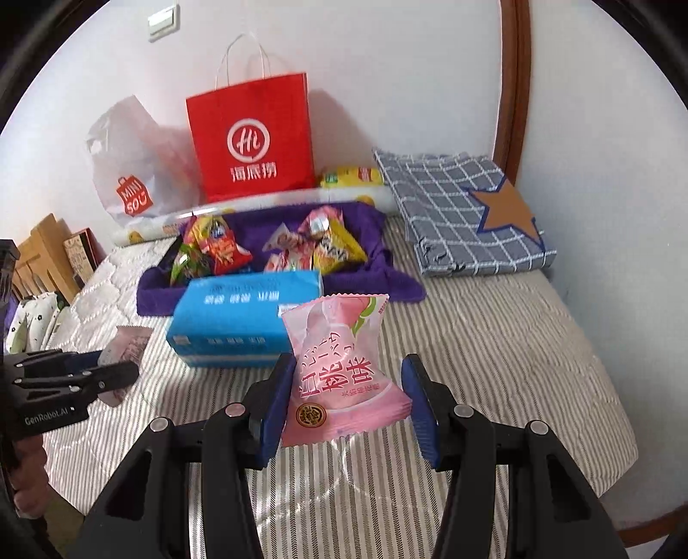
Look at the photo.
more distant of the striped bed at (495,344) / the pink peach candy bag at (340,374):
The striped bed
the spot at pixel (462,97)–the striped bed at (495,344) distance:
54.7 cm
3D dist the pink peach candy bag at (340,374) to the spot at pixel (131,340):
18.3 cm
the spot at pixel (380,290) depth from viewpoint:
30.7 cm
